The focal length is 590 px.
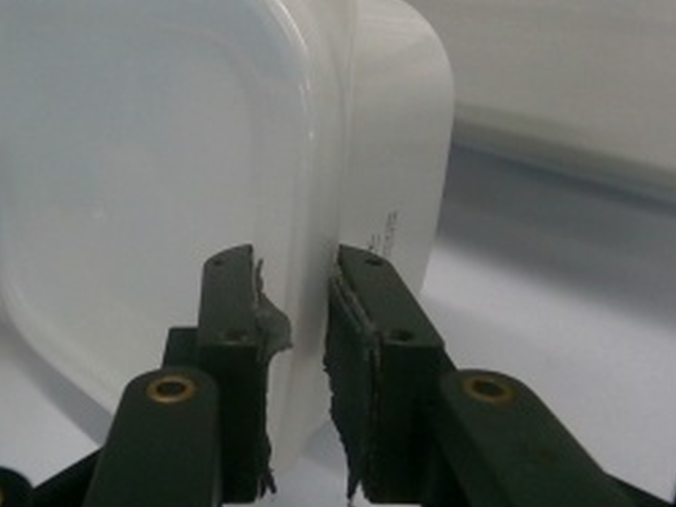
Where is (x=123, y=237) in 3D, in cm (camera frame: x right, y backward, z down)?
(-5.4, -14.3, -0.4)

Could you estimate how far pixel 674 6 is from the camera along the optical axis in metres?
0.24

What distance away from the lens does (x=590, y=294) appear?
193mm

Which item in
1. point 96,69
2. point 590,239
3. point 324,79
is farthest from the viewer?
point 590,239

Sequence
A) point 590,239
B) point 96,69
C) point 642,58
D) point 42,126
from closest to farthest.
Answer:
point 96,69, point 42,126, point 590,239, point 642,58

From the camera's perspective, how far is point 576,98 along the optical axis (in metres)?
0.22

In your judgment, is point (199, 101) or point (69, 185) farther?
point (69, 185)

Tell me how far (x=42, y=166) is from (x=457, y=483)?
0.449 feet

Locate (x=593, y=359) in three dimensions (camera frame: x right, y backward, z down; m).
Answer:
(0.072, -0.181, 0.030)

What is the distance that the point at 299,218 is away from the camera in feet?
0.31

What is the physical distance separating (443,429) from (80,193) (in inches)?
4.69

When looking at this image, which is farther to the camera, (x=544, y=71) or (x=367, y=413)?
(x=544, y=71)

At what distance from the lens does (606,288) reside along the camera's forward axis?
19.3 centimetres

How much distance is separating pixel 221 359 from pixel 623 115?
0.609 feet

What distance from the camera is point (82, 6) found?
119 mm

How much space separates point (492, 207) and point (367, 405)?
0.503 feet

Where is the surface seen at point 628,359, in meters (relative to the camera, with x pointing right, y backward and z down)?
(0.080, -0.180, 0.030)

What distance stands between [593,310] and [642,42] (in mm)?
106

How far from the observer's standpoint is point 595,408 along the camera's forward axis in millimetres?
174

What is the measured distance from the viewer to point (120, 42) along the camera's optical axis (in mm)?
115

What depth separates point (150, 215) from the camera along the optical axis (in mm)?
131

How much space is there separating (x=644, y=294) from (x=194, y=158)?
14.4cm

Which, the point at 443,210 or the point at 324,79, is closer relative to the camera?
the point at 324,79
